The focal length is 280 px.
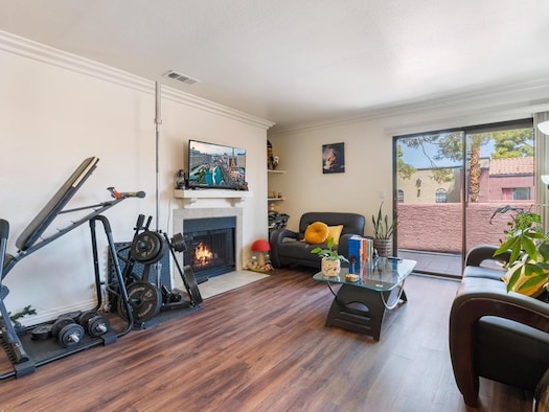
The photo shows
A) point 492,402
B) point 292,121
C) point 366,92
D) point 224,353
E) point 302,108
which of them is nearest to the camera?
point 492,402

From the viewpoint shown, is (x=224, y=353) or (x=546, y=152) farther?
(x=546, y=152)

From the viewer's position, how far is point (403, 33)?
2368mm

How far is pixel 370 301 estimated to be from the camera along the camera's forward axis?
8.18 ft

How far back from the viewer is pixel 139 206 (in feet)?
11.3

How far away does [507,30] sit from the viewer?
231 centimetres

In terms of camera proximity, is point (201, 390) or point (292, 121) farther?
point (292, 121)

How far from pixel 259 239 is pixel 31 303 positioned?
9.89 ft

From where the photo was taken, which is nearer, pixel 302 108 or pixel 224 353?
pixel 224 353

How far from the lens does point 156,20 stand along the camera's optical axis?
2237 millimetres

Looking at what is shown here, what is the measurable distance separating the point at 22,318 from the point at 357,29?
12.7 ft

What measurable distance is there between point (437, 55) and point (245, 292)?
334 centimetres

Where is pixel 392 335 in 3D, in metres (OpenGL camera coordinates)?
(1.03, -1.12, -2.44)

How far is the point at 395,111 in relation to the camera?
444 cm

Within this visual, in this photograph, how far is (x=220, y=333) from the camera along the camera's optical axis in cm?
251

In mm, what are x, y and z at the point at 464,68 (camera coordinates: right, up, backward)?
(2063, 1488, -3018)

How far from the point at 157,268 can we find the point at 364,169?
353cm

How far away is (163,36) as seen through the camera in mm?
2451

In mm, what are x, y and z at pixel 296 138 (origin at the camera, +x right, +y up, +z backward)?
(444, 1342, -5638)

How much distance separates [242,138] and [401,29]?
292 cm

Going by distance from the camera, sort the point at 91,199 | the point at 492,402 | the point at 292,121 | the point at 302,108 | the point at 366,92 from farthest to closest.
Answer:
the point at 292,121
the point at 302,108
the point at 366,92
the point at 91,199
the point at 492,402

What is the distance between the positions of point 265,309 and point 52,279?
2.09 m

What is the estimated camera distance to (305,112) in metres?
4.67
